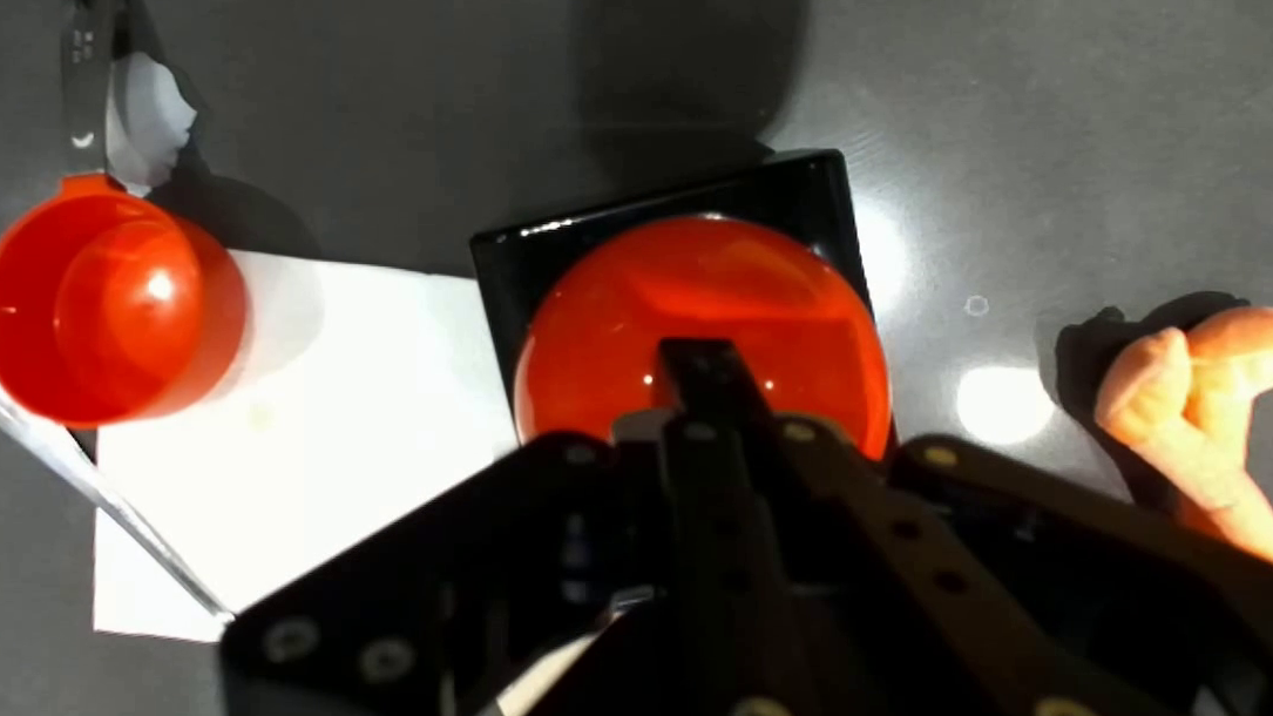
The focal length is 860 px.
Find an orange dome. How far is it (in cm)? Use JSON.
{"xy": [691, 277], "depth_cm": 19.3}
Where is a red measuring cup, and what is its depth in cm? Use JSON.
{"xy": [112, 289], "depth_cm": 30.1}
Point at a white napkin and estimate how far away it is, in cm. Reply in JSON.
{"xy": [352, 418], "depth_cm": 30.5}
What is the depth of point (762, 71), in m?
0.276
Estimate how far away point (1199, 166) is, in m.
0.270
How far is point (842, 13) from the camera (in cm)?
27.1
